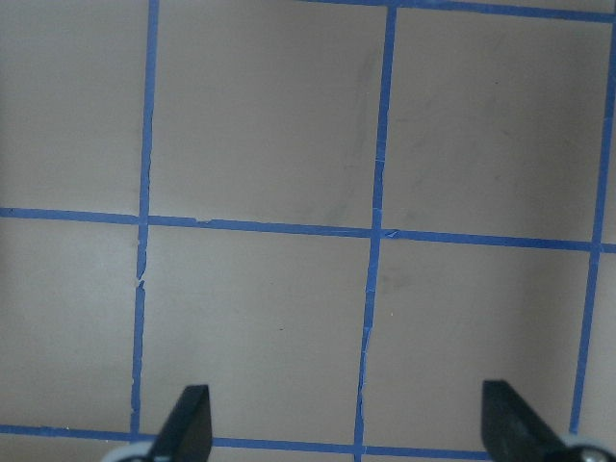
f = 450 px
Looking through the camera, the spot at column 419, row 280 is about 0.46 meters away.
Looking through the camera, the spot at column 165, row 186 is about 0.45 meters away.
Looking through the camera, the spot at column 216, row 244 is about 0.46 meters away.
Looking through the camera, the spot at column 377, row 117 is about 0.45 meters away.
Looking through the camera, the spot at column 433, row 206 is about 0.46 meters away.
Looking through the camera, the spot at column 556, row 241 is about 0.46 meters away.
The estimated depth of the spot at column 544, row 397 from the camera is 0.47 meters.
